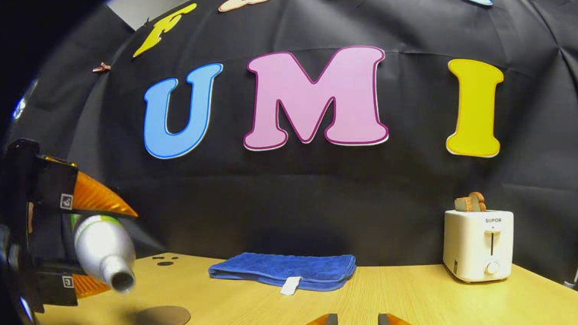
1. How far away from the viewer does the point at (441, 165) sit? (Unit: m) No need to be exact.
0.52 m.
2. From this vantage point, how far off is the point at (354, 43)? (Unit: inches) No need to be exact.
About 23 in from the camera.
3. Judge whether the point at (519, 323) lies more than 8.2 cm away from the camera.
yes
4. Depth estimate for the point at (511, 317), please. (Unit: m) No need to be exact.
Close to 0.16 m.
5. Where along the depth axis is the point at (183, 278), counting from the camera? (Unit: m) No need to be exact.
Somewhere near 0.53 m.
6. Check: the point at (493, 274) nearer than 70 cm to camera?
yes
